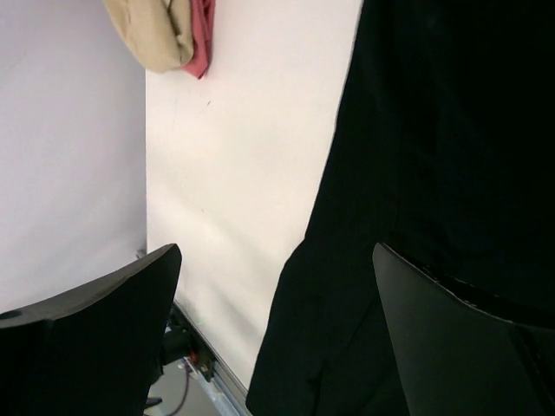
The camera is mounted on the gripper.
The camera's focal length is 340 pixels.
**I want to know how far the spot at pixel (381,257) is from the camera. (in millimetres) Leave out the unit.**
141

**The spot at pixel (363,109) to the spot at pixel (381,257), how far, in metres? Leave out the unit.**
0.205

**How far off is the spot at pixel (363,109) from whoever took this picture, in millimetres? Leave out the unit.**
309

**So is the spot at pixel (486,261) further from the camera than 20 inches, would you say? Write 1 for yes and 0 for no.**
0

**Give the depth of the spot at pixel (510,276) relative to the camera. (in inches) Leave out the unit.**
9.6

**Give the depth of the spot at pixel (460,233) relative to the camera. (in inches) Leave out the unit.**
10.4

